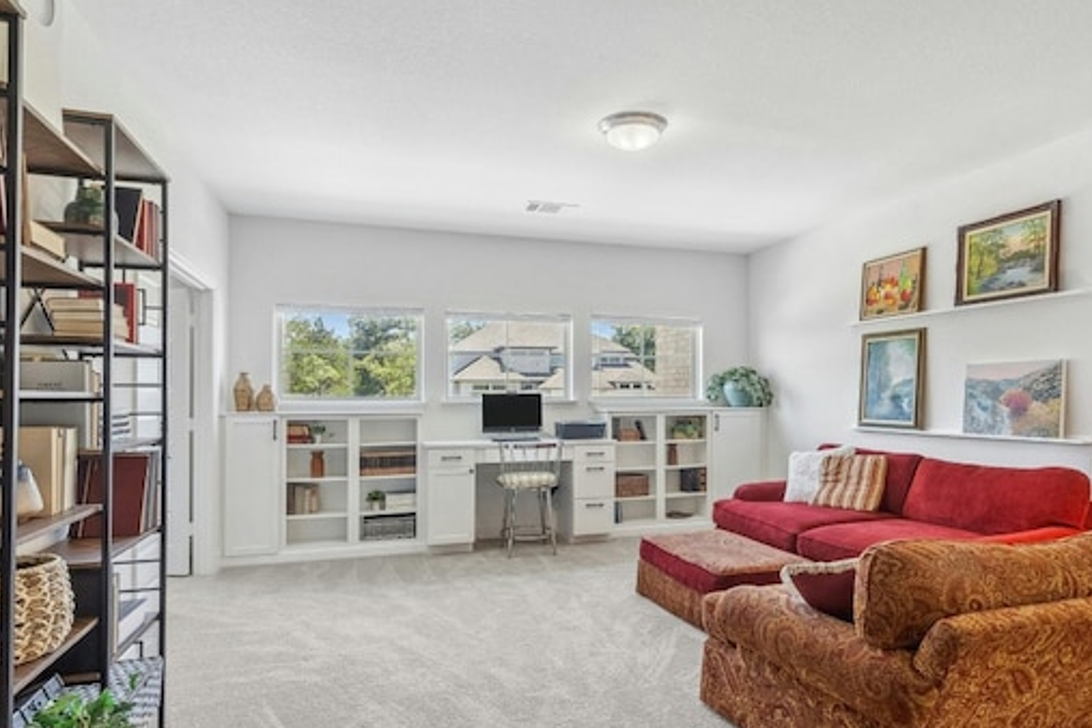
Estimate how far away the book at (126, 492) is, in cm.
233.4
